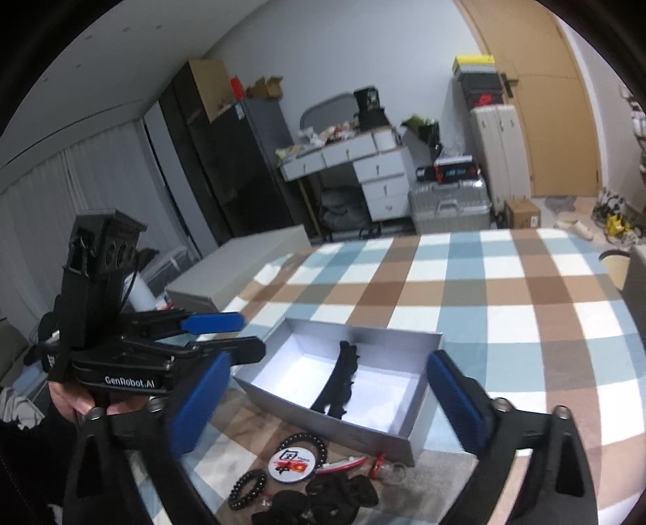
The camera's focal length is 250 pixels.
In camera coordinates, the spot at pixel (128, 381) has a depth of 9 centimeters.
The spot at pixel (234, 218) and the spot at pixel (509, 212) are 245 centimeters apart.
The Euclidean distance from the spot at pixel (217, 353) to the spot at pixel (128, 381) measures 7 centimeters.
